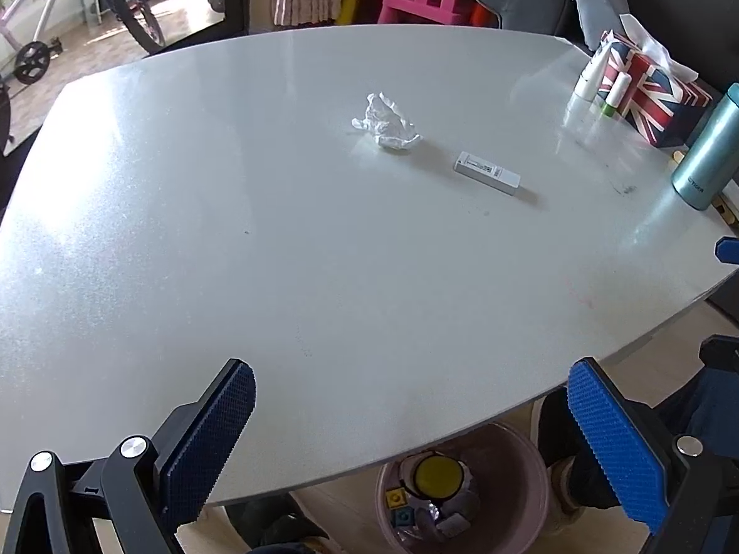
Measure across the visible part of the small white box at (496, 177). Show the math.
Real size ≈ 5.9 cm
Opposite edges: (456, 160), (520, 187)
Size in the image = sqrt((520 - 456)^2 + (187 - 160)^2) = 69 px
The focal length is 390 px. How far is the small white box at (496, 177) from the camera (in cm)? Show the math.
Distance = focal length * real size / size in the image = 390 * 5.9 / 69 = 33.3 cm
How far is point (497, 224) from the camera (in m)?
0.296
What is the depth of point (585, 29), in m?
0.624
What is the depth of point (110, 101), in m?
0.324
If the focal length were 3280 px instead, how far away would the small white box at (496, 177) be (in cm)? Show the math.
Distance = focal length * real size / size in the image = 3280 * 5.9 / 69 = 280.5 cm
